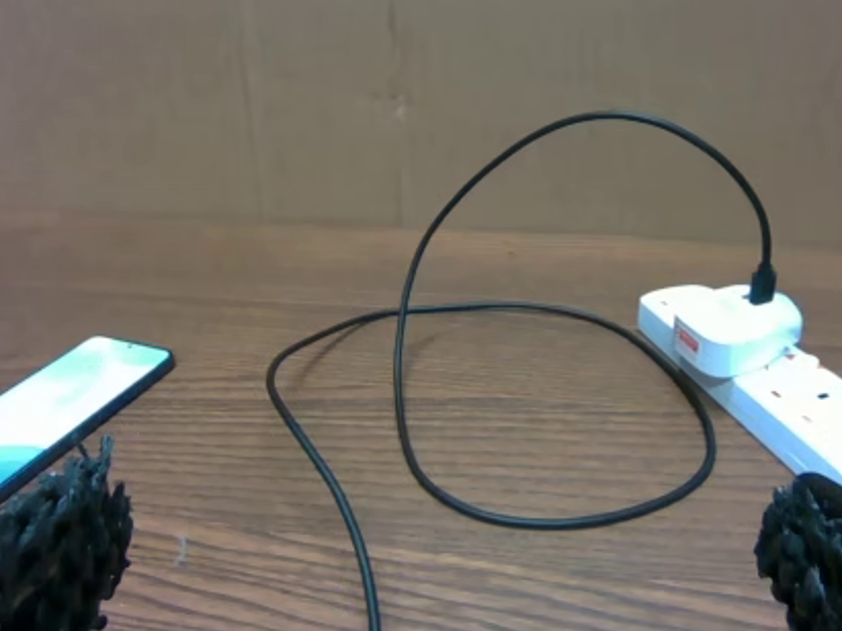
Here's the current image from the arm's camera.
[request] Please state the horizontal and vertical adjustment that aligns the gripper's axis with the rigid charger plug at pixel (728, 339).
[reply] right by 14.7 cm, down by 12.1 cm
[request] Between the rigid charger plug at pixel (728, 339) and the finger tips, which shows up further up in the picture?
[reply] the rigid charger plug at pixel (728, 339)
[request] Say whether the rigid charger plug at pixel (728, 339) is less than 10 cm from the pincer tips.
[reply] no
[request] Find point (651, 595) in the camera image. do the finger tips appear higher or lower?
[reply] higher
